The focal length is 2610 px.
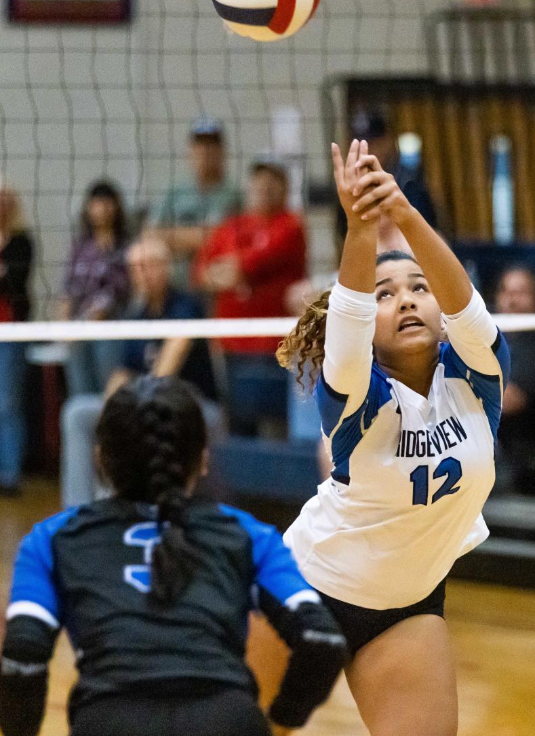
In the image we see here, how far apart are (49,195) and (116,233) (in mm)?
5351

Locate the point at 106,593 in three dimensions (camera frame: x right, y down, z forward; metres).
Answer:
(-0.27, 0.38, 4.41)

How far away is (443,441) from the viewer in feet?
17.6

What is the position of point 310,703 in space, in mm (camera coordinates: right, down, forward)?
(78, 599, 4669)

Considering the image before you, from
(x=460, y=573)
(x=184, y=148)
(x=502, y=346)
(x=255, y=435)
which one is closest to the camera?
(x=502, y=346)

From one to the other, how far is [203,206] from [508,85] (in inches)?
132

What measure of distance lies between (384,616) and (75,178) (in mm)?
14868

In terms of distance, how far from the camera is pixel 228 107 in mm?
19810

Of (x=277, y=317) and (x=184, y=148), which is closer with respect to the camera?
(x=277, y=317)

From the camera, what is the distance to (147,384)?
4844 millimetres

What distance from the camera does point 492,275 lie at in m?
14.7

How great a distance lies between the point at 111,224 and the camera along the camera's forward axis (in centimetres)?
1493

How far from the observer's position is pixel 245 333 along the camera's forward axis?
30.8 feet

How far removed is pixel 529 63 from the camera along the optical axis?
65.0 feet

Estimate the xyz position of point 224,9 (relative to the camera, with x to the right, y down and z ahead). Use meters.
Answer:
(-0.12, -1.01, 7.35)

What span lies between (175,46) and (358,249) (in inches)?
606

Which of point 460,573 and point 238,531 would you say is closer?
point 238,531

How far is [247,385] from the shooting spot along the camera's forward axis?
1474 cm

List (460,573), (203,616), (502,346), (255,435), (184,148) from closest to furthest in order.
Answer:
(203,616)
(502,346)
(460,573)
(255,435)
(184,148)

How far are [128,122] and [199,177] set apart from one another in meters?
5.14

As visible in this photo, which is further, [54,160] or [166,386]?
[54,160]

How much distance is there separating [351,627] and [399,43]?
14.8 m

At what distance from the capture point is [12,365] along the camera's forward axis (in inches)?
681
